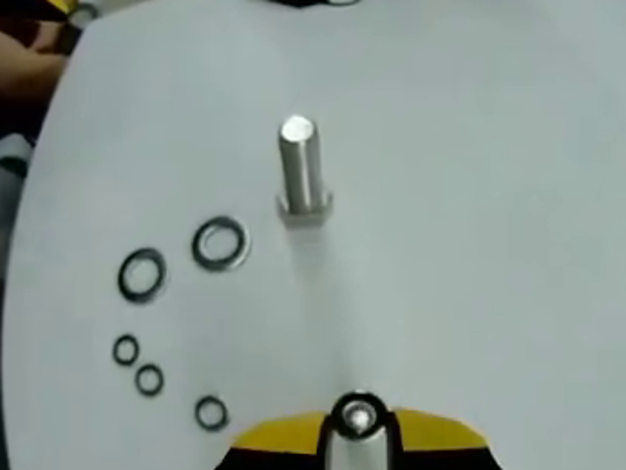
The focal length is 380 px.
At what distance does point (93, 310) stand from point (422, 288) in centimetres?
20.0

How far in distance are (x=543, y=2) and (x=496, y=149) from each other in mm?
350

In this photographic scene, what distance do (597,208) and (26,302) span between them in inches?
16.47

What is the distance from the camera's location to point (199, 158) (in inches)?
10.30

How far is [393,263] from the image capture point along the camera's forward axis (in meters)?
0.215

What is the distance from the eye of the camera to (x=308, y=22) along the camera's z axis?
34.7cm

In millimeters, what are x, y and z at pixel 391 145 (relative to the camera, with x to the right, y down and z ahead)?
(54, -63, 259)

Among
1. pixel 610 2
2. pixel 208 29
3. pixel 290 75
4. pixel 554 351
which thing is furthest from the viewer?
pixel 610 2

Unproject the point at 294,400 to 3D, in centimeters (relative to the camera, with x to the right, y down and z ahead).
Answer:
(-1.1, 8.3, 18.1)

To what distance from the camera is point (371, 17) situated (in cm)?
35.0

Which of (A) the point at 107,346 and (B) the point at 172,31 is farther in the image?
(B) the point at 172,31

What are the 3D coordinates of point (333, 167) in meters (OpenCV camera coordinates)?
(0.013, -0.045, 0.251)

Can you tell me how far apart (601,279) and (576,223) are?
4.4 centimetres

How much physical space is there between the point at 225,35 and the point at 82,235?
238mm

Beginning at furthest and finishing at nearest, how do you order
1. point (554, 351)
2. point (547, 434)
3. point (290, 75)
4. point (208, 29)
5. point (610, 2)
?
point (610, 2) > point (208, 29) > point (290, 75) > point (554, 351) > point (547, 434)

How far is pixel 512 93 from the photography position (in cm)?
28.7

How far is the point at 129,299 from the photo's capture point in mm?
212

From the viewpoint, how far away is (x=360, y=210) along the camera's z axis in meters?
0.233

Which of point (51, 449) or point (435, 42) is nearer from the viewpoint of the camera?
point (51, 449)

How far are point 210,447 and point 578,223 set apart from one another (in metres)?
0.269

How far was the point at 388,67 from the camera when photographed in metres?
0.304

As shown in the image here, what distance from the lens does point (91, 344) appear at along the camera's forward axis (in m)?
0.199

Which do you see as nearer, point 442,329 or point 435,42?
point 442,329
